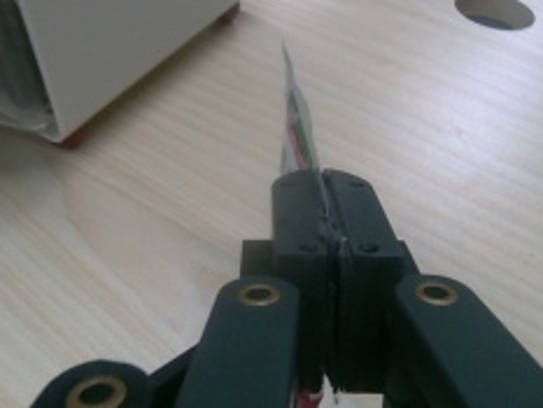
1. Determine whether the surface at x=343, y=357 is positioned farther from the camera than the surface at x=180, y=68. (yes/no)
no
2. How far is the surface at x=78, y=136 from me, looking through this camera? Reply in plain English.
Seen from the camera, the surface at x=78, y=136 lies at a depth of 21.3 centimeters.
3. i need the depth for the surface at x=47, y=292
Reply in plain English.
The estimated depth of the surface at x=47, y=292 from the camera is 17.1 centimeters.
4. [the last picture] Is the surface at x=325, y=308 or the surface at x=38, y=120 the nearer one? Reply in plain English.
In the comparison between the surface at x=325, y=308 and the surface at x=38, y=120, the closer to the camera is the surface at x=325, y=308.
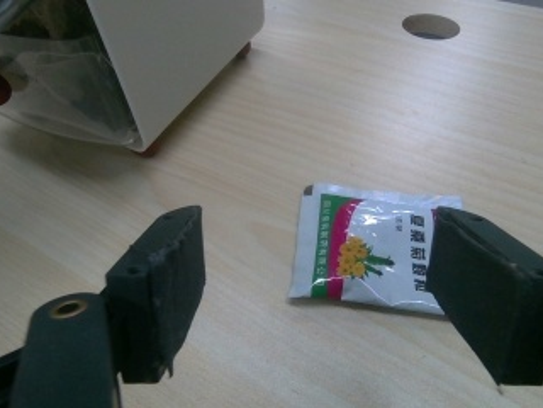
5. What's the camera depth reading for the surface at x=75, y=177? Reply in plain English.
The surface at x=75, y=177 is at a depth of 21.9 centimeters.
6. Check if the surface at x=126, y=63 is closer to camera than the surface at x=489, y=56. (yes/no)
yes
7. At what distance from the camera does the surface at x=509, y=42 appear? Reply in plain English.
The distance between the lens and the surface at x=509, y=42 is 29.6 centimeters.
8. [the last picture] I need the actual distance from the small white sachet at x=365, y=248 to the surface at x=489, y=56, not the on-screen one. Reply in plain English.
Measured in 3D, the distance from the small white sachet at x=365, y=248 to the surface at x=489, y=56 is 21.9 centimeters.
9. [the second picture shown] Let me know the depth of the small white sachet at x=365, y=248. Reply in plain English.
The picture puts the small white sachet at x=365, y=248 at a depth of 17.0 centimeters.
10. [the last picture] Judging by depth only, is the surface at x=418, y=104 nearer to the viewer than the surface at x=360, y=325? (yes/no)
no
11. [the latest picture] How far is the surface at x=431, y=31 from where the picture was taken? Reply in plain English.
Measured from the camera, the surface at x=431, y=31 is 32.0 centimeters away.
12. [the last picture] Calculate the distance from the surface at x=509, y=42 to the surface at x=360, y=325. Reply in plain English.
The surface at x=360, y=325 lies at a distance from the surface at x=509, y=42 of about 28.1 centimeters.
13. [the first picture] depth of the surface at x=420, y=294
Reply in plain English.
The surface at x=420, y=294 is at a depth of 7.3 centimeters.
